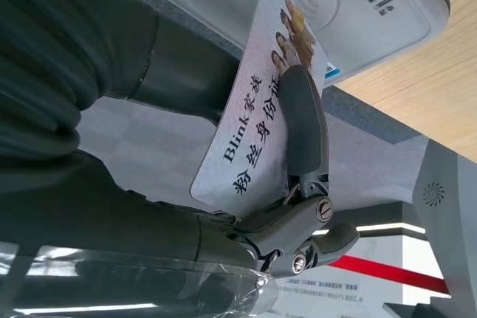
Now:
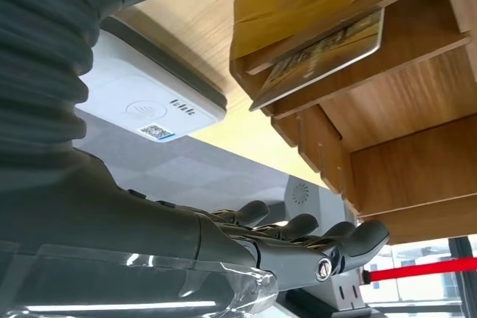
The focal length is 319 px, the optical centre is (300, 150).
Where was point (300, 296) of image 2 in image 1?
out of view
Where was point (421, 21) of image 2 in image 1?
out of view
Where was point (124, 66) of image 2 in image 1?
out of view
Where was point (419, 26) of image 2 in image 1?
out of view
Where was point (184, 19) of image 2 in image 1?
out of view
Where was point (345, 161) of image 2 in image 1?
out of view
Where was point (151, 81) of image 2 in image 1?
out of view
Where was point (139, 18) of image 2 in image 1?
out of view
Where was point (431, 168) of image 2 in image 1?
out of view
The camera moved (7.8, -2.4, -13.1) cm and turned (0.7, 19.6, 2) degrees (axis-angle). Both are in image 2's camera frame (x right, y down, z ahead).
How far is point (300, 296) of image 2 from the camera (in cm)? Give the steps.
In image 1: out of view, so can't triangulate
Depth by eye ≈ 125.1 cm
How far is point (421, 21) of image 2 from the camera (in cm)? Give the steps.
In image 1: out of view, so can't triangulate
Depth by eye ≈ 13.8 cm
